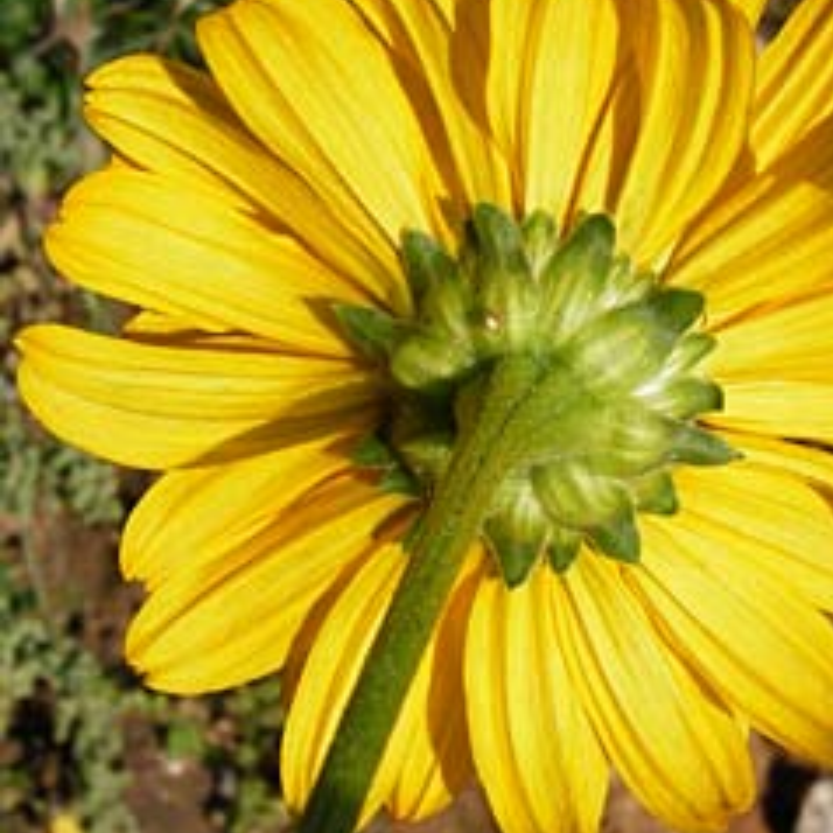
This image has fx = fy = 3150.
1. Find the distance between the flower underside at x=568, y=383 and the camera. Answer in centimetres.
23.0 cm.
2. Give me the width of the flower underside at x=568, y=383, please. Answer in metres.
0.027 m.
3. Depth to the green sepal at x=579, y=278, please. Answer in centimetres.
23.4 cm.
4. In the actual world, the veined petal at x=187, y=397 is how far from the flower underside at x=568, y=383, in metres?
0.029 m.
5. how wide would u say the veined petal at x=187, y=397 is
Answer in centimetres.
0.9 cm.
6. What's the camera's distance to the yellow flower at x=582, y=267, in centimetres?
23.4 cm.
